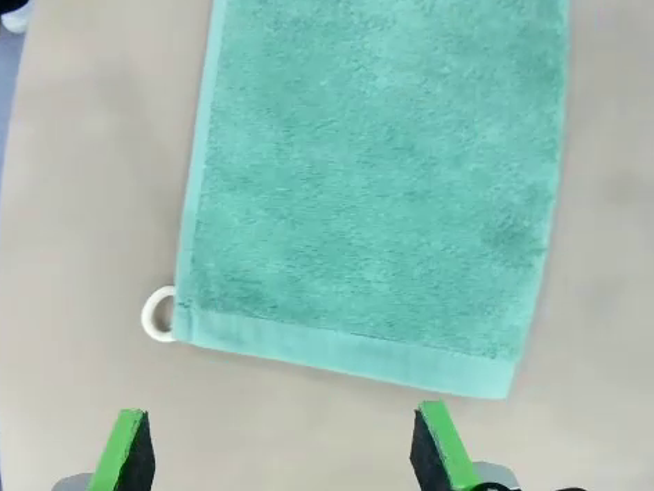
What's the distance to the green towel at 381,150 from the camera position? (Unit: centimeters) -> 23.6 cm.
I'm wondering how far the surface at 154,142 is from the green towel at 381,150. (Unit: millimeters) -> 110 mm.
